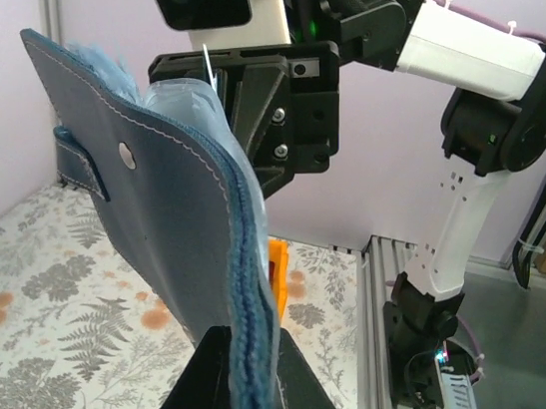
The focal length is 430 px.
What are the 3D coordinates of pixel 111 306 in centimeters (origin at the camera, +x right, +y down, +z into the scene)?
(-25.8, 16.3, 67.1)

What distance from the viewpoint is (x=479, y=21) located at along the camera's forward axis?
36.8 centimetres

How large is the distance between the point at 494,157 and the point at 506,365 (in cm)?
41.3

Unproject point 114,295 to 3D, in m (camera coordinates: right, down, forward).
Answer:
(-0.260, 0.149, 0.692)

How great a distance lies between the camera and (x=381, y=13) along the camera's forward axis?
0.941 ft

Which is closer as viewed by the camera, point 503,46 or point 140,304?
point 503,46

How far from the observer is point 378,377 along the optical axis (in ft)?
2.127

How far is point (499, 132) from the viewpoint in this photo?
0.446m

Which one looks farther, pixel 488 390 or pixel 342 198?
pixel 342 198

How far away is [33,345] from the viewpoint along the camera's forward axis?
1.921 ft

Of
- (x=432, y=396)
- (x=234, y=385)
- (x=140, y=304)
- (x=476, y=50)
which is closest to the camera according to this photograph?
(x=234, y=385)

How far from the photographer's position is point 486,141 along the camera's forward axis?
463 mm

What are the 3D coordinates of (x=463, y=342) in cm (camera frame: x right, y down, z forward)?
(31.1, 22.7, 73.5)

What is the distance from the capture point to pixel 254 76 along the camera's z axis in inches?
7.85

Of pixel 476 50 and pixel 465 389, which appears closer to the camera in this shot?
pixel 476 50

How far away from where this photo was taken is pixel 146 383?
0.571 meters

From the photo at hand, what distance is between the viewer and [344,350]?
68.0 cm

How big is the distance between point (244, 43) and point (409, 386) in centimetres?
56.1

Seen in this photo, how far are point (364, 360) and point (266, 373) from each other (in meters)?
0.652

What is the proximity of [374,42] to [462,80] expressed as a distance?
0.122 metres

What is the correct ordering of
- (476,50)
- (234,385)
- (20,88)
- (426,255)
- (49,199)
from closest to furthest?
(234,385), (476,50), (426,255), (20,88), (49,199)

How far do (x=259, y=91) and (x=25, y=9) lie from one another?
77.4 cm
